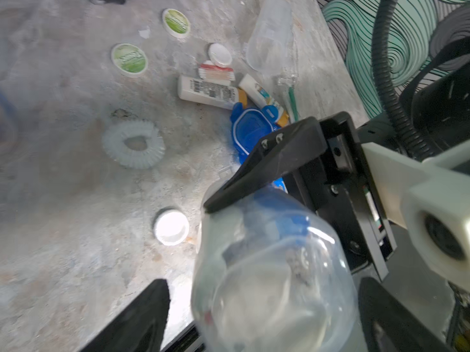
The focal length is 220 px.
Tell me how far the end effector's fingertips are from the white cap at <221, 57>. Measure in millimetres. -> That's about 398 mm.
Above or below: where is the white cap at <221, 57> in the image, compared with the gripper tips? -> The white cap at <221, 57> appears above the gripper tips in the image.
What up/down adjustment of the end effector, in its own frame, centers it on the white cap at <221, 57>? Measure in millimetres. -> Shift 72 mm up.
